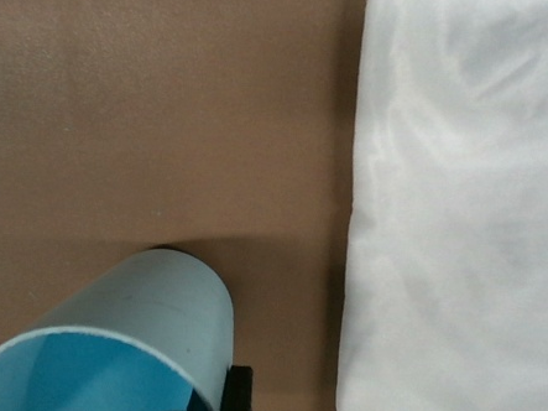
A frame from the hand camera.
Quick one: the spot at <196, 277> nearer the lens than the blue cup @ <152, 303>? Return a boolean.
false

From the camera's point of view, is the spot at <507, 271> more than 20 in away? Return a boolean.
false

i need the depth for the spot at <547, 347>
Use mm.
The spot at <547, 347> sits about 201 mm away.

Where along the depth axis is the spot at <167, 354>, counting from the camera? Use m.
About 0.13 m from the camera.

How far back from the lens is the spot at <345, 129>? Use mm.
I'd say 185 mm.

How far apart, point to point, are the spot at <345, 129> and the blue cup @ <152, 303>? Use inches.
approx 4 in

